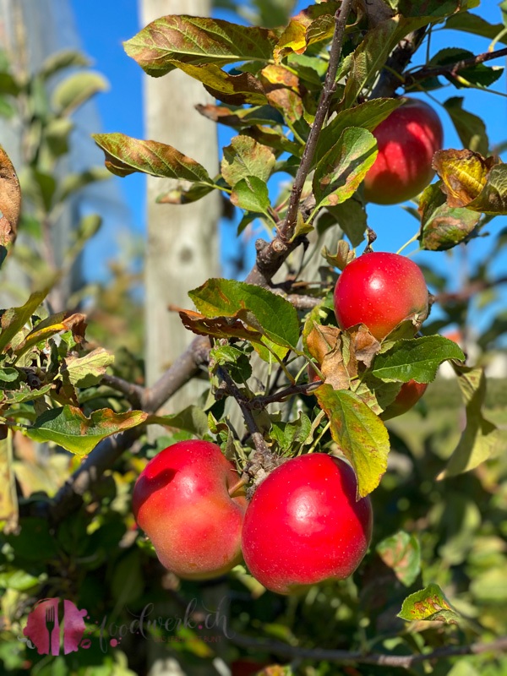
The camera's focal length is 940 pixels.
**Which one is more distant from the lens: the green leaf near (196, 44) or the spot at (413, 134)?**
the spot at (413, 134)

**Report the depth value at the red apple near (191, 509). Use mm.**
499 mm

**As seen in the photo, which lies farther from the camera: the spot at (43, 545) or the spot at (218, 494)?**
the spot at (43, 545)

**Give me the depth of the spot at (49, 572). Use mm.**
709 mm

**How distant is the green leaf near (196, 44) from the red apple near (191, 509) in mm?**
248 mm

